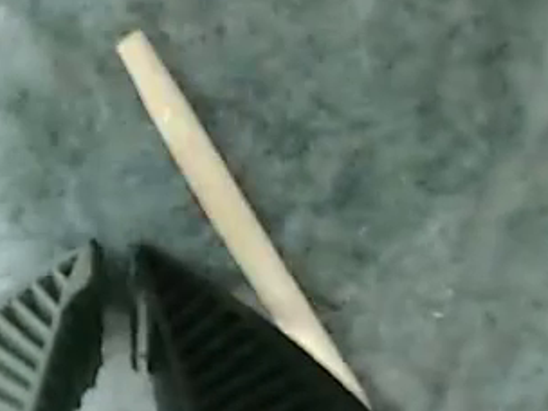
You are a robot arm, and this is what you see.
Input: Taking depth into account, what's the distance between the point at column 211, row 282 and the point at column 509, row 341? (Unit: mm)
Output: 44
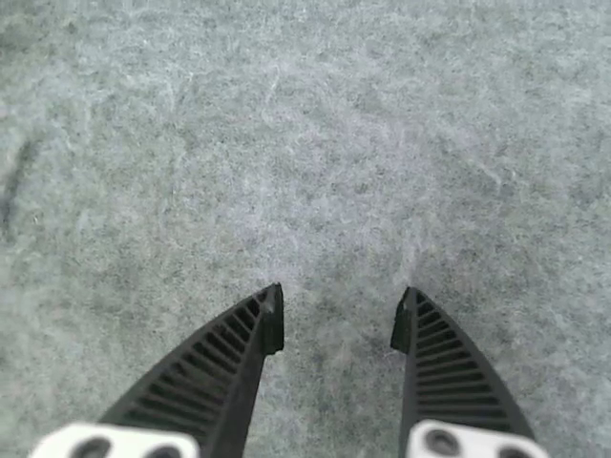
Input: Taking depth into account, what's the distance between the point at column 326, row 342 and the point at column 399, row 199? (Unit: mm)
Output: 65
